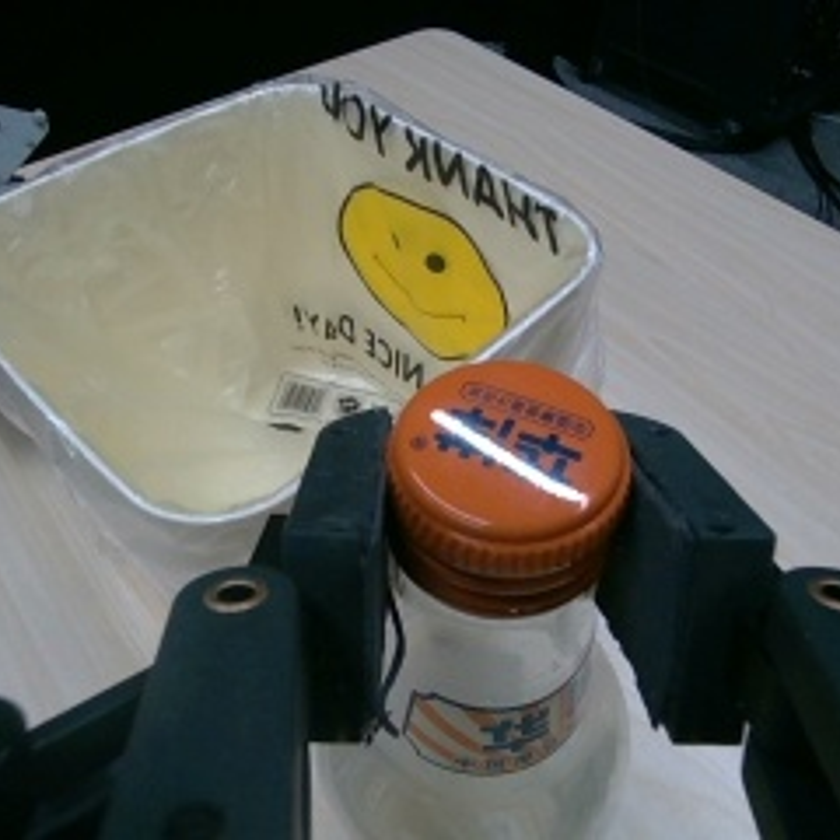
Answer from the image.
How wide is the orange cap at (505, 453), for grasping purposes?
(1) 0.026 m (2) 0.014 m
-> (1) 0.026 m
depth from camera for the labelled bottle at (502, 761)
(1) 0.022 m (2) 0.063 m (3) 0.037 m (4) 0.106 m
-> (4) 0.106 m
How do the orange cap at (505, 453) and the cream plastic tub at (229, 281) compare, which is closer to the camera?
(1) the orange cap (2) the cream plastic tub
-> (1) the orange cap
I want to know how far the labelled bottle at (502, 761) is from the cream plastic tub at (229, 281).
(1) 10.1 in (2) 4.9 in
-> (1) 10.1 in
